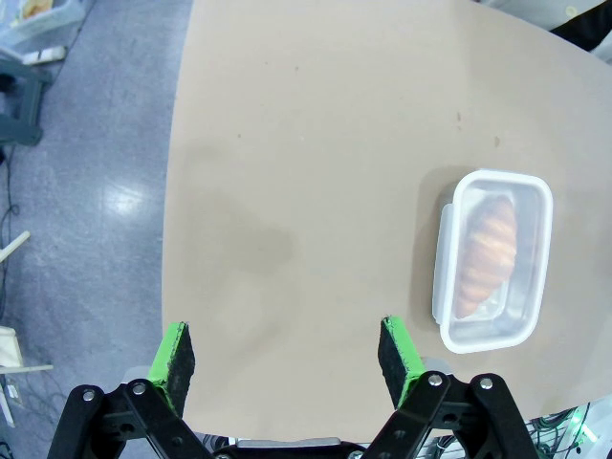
estimated depth of the golden roll near column 485, row 254 - 382 mm
point column 90, row 215 depth beyond point column 187, row 120 - 861 mm
point column 251, row 273 z distance from camera - 372 mm
nearer the camera, point column 491, row 316 or point column 77, row 70 - point column 491, row 316
